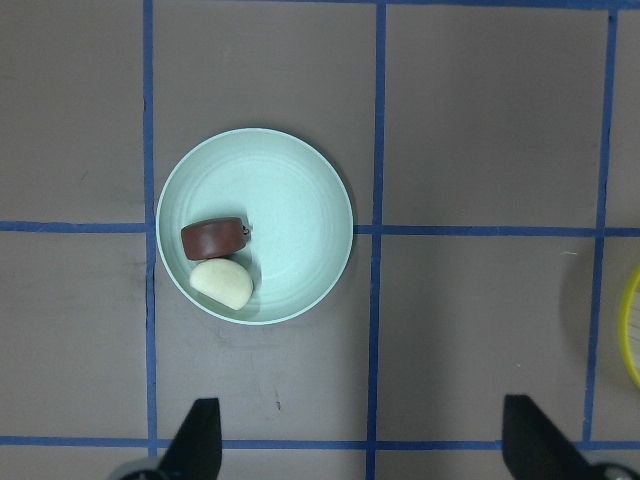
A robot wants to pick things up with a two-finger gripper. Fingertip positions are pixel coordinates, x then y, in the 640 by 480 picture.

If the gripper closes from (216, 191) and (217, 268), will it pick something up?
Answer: No

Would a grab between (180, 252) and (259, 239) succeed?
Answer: Yes

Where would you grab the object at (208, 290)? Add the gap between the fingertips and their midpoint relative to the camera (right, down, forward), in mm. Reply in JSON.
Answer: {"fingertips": [[183, 267], [257, 259]], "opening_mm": 79, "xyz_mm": [-109, 26, 486]}

